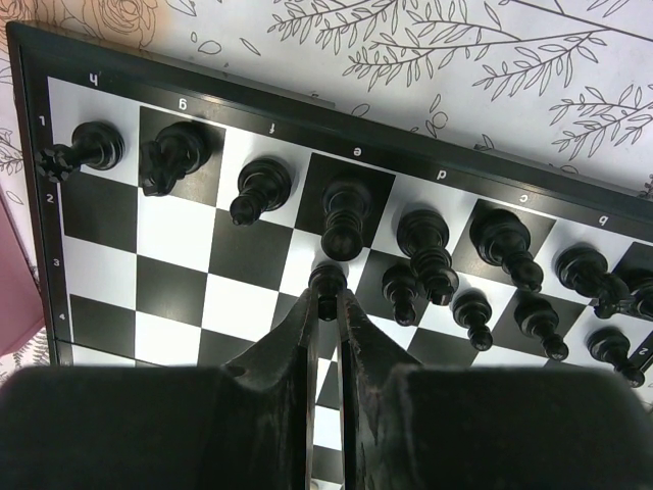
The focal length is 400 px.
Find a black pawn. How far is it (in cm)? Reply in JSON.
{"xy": [328, 276], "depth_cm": 15.6}
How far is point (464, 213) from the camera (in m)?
0.150
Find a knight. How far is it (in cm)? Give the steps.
Pixel: (173, 155)
Endpoints: (155, 138), (186, 175)
Span in pixels = √((186 − 155)² + (175 − 138)²) = 48 px
Physical span ≈ 1.6 cm
Distance = focal length × physical span ÷ span in pixels = 400 × 1.6 ÷ 48 = 13.3 cm
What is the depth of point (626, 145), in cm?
15.0
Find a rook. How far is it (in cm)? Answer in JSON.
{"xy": [84, 146], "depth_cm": 13.5}
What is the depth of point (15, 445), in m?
0.030
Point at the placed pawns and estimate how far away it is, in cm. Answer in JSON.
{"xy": [471, 312], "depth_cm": 16.3}
